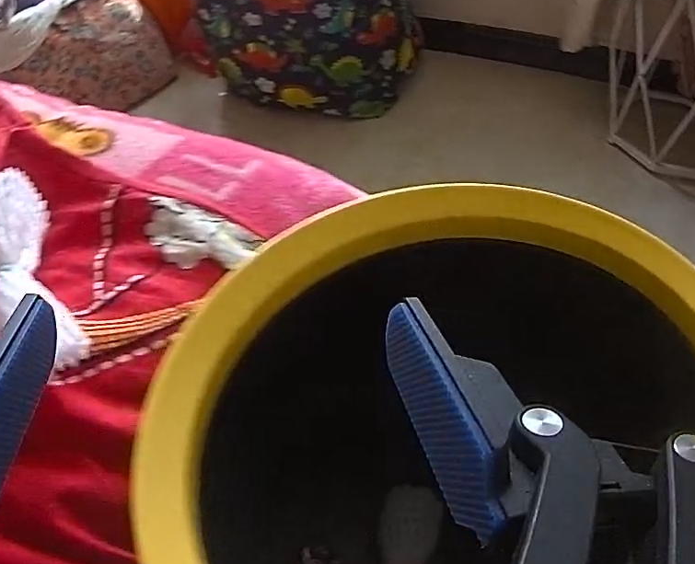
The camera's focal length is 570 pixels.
1. How far is point [91, 210] from me, looking through this camera?
From the viewpoint of this photo, point [91, 210] is 32.6 centimeters away.
2. I need the actual distance from point [356, 360] to point [66, 552], not the on-screen one.
Point [356, 360] and point [66, 552] are 17.3 centimeters apart.
3. I wonder if point [127, 343] is further away from the camera than point [66, 552].
yes
4. Does point [356, 360] or point [121, 168] sit farther from the camera?
Ranking point [356, 360] and point [121, 168] by depth, the farther comes out as point [121, 168].
5. From the camera, how far is point [440, 49]?
Point [440, 49] is at a depth of 144.5 centimeters.
